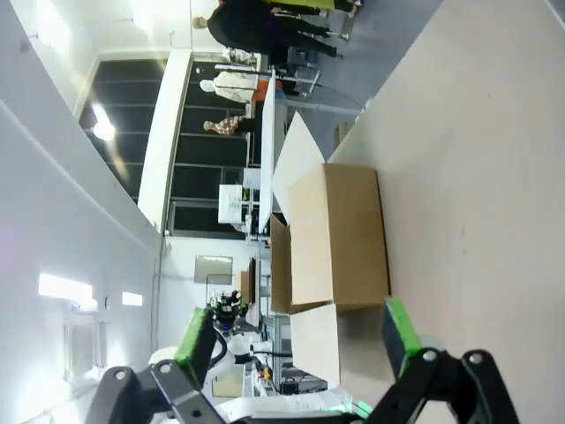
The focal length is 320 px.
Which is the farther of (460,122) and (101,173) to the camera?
(101,173)

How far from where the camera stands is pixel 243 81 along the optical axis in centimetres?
467.9

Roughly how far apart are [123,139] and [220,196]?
2210mm

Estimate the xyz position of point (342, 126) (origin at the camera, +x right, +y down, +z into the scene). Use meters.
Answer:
(0.494, -0.778, 2.587)

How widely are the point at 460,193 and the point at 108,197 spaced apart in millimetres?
3665

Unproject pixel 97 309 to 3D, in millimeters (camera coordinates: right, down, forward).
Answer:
(-1988, 967, 2926)

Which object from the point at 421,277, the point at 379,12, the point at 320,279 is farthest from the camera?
the point at 379,12

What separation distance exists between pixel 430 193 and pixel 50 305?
275.6cm

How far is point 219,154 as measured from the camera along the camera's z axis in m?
6.307

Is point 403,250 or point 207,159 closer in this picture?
point 403,250

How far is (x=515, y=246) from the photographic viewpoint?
256 mm

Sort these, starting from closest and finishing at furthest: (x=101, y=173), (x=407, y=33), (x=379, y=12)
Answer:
(x=407, y=33)
(x=379, y=12)
(x=101, y=173)

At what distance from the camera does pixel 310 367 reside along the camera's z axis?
0.603m

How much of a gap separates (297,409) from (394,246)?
2.243 feet

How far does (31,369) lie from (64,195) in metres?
1.483

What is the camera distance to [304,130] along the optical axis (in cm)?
60.7

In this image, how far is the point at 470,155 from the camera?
329mm

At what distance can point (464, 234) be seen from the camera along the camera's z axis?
337 mm

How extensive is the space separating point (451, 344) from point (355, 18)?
126.08 inches

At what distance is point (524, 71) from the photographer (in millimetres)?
230

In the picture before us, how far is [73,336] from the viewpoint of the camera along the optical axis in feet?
7.708

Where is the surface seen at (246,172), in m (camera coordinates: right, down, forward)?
(-0.657, -0.833, 5.666)
